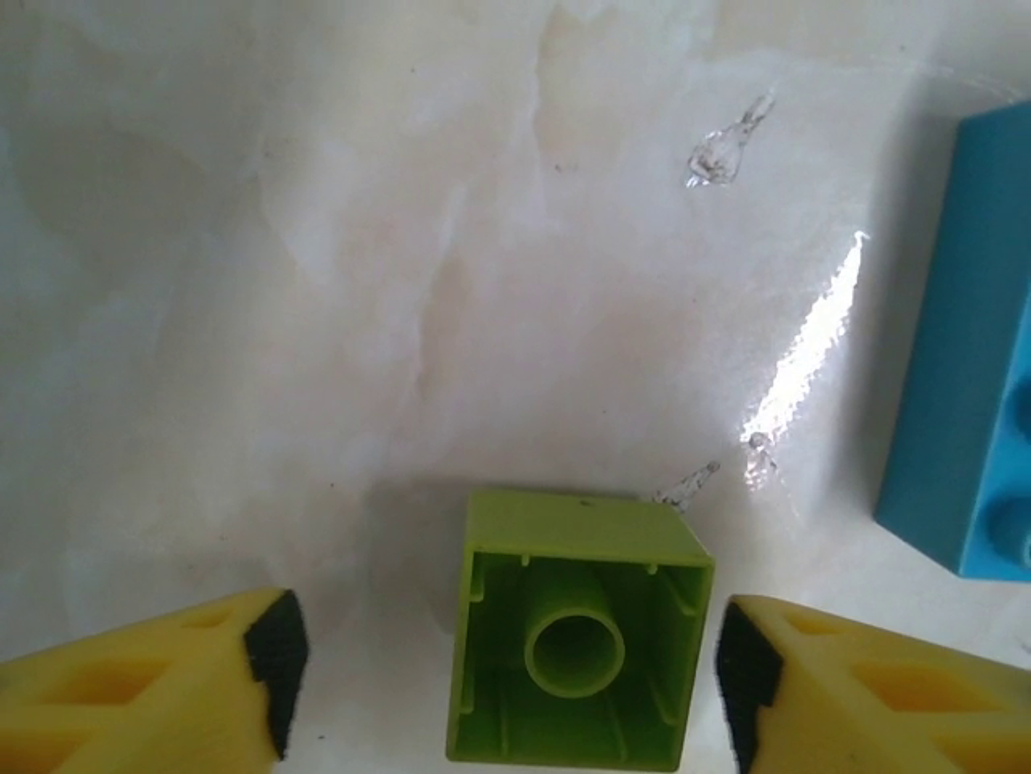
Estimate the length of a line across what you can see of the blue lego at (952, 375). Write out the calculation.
Real span ~ 6.0 cm
Edge pixels: (952, 160), (952, 571)
Span in pixels = 571 - 160 = 411 px
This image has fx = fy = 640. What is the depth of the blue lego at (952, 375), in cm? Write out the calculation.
Depth = focal length * real span / span in pixels = 640 * 6.0 / 411 = 9.3 cm
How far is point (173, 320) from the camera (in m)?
0.094
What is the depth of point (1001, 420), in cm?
8.2
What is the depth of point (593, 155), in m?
0.091
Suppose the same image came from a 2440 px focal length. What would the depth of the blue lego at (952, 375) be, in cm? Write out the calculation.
Depth = focal length * real span / span in pixels = 2440 * 6.0 / 411 = 35.6 cm
